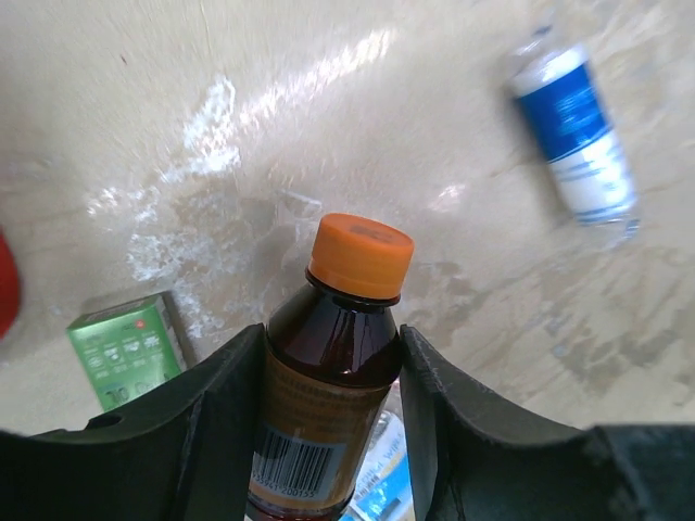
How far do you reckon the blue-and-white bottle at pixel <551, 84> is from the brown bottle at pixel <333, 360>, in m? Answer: 0.154 meters
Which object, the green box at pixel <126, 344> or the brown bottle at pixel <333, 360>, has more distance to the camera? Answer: the green box
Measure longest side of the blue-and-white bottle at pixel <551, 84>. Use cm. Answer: 10.0 centimeters
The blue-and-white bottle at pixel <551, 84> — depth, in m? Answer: 0.183 meters
